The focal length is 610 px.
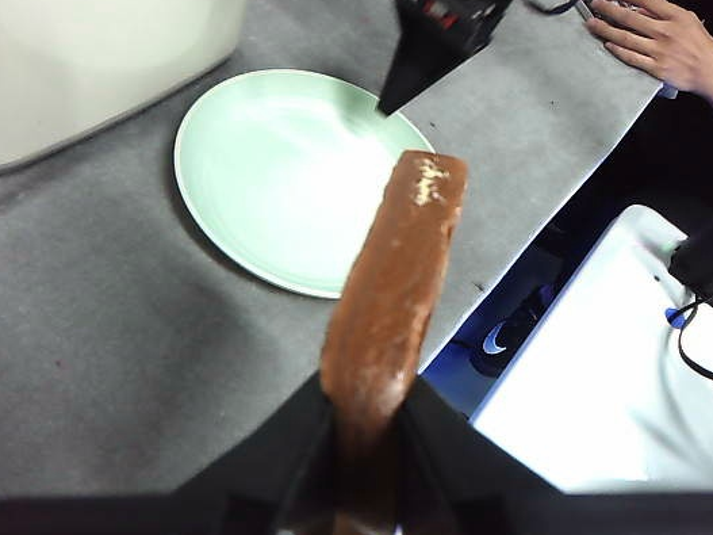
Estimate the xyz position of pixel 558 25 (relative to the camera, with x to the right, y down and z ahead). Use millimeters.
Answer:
(229, -276, 693)

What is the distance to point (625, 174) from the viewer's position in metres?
1.011

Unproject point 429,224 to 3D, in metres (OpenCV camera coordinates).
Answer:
(0.014, -0.008, 0.118)

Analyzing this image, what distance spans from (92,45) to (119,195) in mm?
95

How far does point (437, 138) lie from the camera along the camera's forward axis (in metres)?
0.525

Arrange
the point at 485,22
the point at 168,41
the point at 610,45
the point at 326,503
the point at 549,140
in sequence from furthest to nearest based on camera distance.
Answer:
the point at 610,45 → the point at 549,140 → the point at 485,22 → the point at 168,41 → the point at 326,503

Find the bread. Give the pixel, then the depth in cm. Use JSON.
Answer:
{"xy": [388, 281], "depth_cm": 10.9}

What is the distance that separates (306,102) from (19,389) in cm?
28.2

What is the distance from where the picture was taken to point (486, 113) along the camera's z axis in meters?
0.566

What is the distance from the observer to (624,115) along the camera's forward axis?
25.24 inches

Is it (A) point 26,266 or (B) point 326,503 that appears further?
(A) point 26,266

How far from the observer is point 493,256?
47.4 centimetres

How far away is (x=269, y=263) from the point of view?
15.19 inches

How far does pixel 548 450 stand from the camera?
394 mm

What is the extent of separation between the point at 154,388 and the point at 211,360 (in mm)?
34

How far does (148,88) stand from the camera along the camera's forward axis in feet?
1.330

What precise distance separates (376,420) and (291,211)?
0.326 meters

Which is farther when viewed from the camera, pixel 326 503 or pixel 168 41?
pixel 168 41
